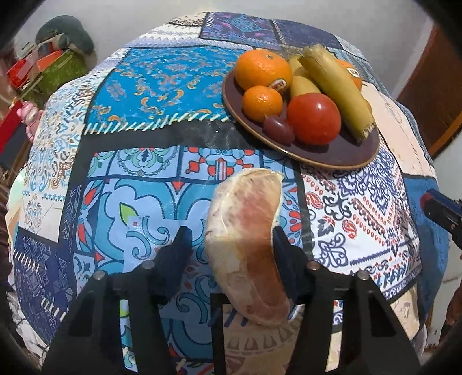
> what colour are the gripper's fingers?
black
> I'm curious how wide the red grape @ [279, 130] is. Use cm. Just the number.
2.8
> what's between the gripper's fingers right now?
a pale pinkish-orange oblong piece, like peeled citrus
> So how far away from us is the red grape @ [279, 130] in this picture? Use cm. Just the number.
13.5
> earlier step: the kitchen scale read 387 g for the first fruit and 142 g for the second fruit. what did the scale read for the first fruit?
the scale read 387 g for the first fruit.
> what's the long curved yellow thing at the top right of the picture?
a banana
